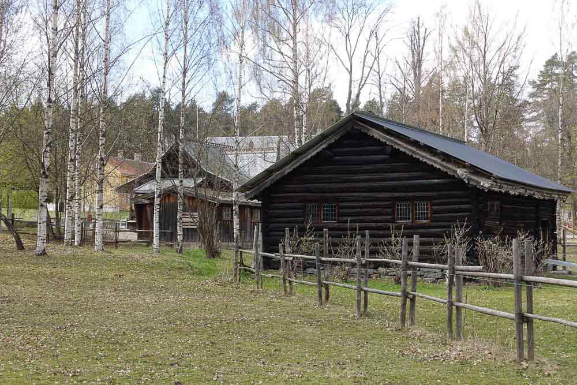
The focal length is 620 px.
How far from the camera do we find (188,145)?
41594 mm

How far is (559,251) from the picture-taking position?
3484cm

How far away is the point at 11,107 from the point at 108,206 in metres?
37.9

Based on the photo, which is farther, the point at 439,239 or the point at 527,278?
the point at 439,239

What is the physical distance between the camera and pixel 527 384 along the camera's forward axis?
812 cm

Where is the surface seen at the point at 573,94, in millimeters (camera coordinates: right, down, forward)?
(24970, -8551, 54406)

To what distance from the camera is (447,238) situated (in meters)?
20.2

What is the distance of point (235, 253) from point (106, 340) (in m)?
9.19

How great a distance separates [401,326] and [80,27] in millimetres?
21996

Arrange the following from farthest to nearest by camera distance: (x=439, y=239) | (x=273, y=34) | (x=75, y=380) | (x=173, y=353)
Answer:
(x=273, y=34) > (x=439, y=239) > (x=173, y=353) > (x=75, y=380)

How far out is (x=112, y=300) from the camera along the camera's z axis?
1522 cm

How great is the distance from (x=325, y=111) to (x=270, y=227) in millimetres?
30945

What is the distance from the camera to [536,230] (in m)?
25.0

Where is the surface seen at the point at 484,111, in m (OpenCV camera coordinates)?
(12.31, -5.10, 38.88)

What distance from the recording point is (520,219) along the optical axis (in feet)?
77.2

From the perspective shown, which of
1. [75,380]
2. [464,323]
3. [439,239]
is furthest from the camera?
[439,239]

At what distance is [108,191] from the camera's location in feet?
235

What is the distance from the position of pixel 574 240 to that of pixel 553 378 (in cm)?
4191

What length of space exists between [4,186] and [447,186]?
106 ft

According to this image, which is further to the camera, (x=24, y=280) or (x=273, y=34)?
(x=273, y=34)

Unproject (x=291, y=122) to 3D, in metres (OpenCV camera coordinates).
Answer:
(0.19, -5.22, 45.97)

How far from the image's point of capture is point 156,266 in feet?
72.4
